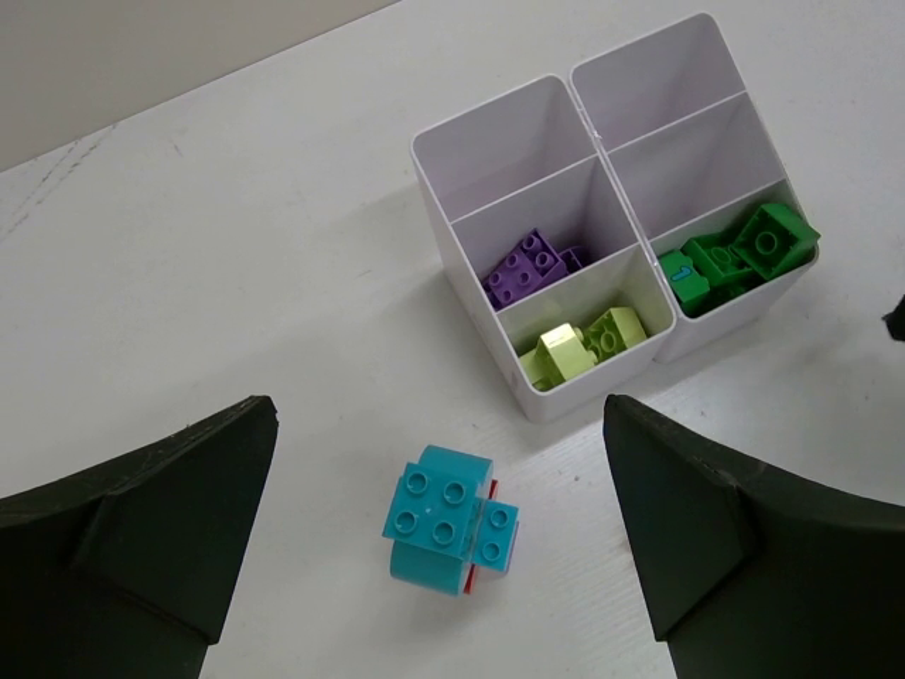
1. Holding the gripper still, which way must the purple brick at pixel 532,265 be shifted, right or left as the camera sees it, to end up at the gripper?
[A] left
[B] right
[A] left
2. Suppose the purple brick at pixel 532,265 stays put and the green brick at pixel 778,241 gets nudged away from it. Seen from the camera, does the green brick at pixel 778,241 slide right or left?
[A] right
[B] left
[A] right
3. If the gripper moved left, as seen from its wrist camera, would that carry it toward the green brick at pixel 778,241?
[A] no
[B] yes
[A] no
